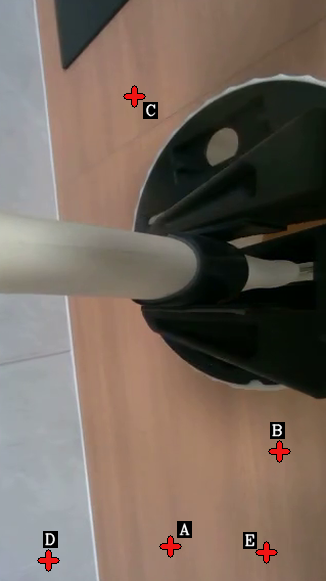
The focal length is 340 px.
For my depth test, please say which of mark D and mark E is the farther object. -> mark D
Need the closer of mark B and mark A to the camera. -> mark B
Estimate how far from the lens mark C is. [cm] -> 54 cm
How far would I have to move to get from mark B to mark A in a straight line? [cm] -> 27 cm
